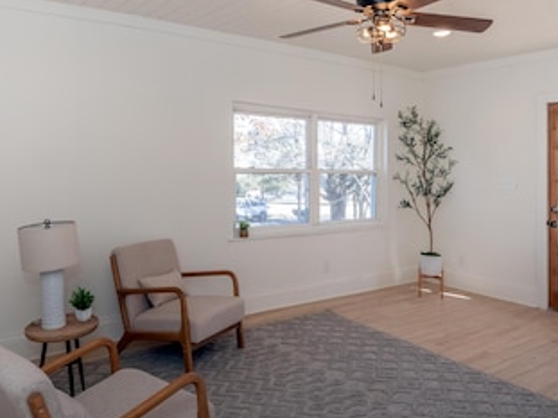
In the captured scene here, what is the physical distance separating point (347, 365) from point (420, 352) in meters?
0.67

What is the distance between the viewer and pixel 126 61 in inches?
146

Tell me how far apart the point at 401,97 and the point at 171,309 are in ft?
12.8

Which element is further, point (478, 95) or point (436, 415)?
point (478, 95)

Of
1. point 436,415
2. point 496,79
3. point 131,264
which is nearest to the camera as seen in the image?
point 436,415

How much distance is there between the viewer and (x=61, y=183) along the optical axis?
3468 millimetres

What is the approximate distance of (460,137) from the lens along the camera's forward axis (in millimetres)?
5727

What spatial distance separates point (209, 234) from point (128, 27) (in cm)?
192

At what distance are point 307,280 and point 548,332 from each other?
2.18 metres

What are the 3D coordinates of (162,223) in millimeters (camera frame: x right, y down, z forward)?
(-1030, 113, 4008)

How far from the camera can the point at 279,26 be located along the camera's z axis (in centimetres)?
397

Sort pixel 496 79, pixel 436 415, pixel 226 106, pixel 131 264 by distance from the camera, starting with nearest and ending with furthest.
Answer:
1. pixel 436 415
2. pixel 131 264
3. pixel 226 106
4. pixel 496 79

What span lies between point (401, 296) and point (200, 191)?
263 cm

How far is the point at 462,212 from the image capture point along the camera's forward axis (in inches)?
228

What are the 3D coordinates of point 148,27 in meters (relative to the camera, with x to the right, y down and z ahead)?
(-1.12, -1.54, 3.78)

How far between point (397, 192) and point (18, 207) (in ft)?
13.8

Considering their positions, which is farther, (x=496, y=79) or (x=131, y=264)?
(x=496, y=79)

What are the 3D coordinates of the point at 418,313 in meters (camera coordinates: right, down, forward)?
(1.36, 1.01, 4.88)

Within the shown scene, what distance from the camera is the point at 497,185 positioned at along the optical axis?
5442 millimetres

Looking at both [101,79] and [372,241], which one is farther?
[372,241]

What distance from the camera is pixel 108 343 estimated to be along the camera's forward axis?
2.40m

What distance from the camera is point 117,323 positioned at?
3.82m

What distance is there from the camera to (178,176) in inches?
161
